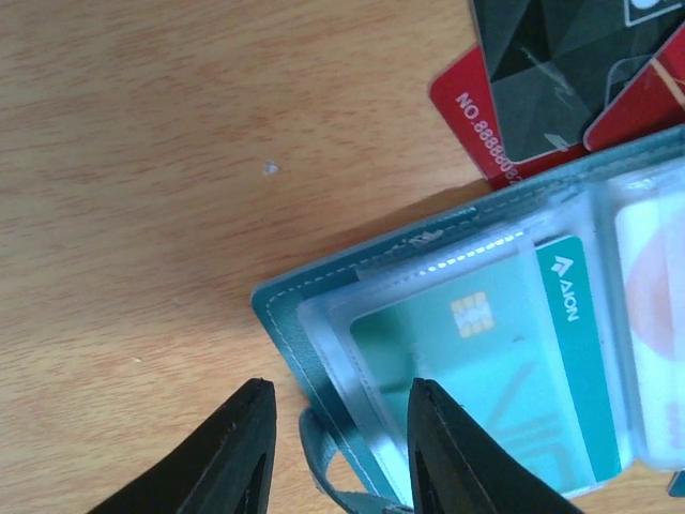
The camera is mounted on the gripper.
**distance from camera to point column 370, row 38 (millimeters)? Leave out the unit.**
83

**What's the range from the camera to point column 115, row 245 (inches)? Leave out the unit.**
4.0

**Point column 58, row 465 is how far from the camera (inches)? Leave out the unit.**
5.3

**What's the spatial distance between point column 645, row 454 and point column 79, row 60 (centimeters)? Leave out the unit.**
17.6

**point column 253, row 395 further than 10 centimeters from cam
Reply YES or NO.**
NO

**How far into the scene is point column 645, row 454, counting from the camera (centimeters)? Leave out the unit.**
12.1

